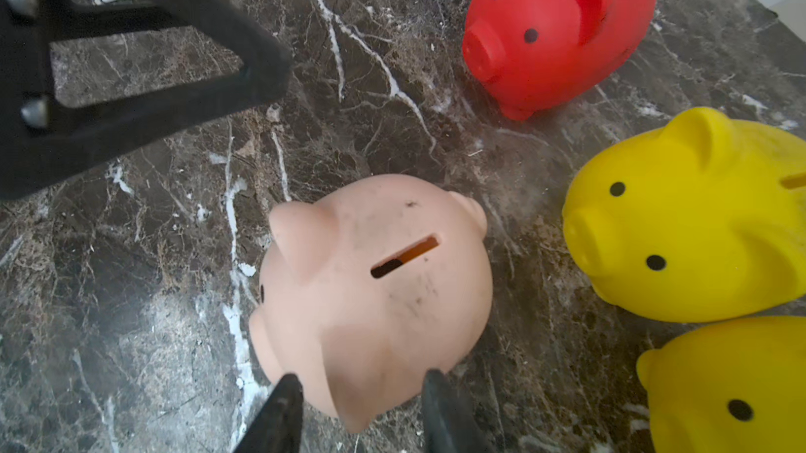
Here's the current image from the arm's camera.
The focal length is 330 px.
Where does the pig at (560, 12) sit laterally compared with the fingertips in inches? A rough figure will do. Spell it out.
Answer: Right: four inches
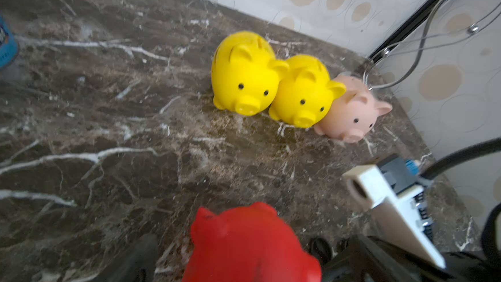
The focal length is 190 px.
Where does the pale pink piggy bank sit laterally compared with the fingertips in inches? A rough figure will do. Spell it out.
Answer: Right: six inches
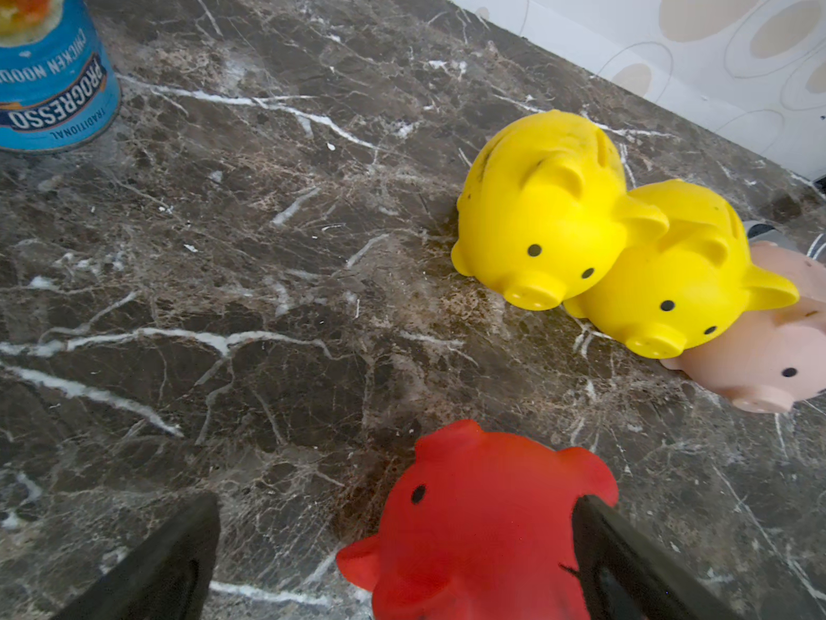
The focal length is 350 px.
Where does the yellow pig at (550, 216) sit laterally compared with the fingertips in inches? A rough figure will do. Spell it out.
Answer: Right: three inches
